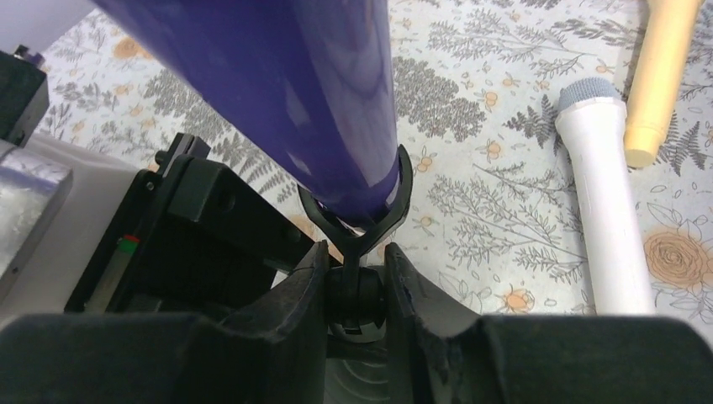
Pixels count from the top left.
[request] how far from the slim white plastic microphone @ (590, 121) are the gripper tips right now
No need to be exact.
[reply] About 23 centimeters straight-line.
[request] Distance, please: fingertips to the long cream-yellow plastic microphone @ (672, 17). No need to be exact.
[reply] Approximately 37 centimeters.
